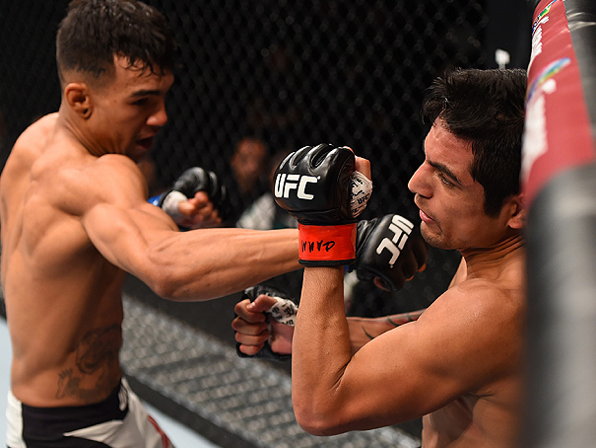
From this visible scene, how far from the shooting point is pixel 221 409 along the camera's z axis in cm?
269

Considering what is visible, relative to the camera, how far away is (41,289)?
4.56 ft

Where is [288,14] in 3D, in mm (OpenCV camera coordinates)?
(-54, -1135, 3594)

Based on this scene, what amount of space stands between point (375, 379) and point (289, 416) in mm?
1810

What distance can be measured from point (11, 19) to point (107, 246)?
420 cm

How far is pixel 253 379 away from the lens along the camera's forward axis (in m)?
2.91

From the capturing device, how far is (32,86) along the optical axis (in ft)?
15.7

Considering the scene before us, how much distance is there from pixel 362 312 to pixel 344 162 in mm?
2165

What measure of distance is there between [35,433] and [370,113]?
2.40m

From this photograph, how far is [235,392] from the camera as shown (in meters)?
2.82

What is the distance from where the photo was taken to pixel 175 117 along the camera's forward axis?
4.27m

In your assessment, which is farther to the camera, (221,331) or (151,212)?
(221,331)

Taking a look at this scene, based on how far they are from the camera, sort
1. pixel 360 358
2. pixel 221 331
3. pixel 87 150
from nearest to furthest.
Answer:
1. pixel 360 358
2. pixel 87 150
3. pixel 221 331

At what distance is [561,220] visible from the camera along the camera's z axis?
0.34 metres

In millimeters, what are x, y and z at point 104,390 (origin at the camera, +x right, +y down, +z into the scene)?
(-435, 374, 1483)

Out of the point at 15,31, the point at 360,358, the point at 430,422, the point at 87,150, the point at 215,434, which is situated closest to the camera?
the point at 360,358

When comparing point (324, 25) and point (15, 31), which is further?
point (15, 31)

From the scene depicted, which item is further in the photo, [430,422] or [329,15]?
[329,15]

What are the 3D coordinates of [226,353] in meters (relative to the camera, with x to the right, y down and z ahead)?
(-0.34, 0.62, 3.15)

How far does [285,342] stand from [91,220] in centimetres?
46

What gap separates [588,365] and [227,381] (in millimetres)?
2743

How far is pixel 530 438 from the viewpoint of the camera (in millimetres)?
281

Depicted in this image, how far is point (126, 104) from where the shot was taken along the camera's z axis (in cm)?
144
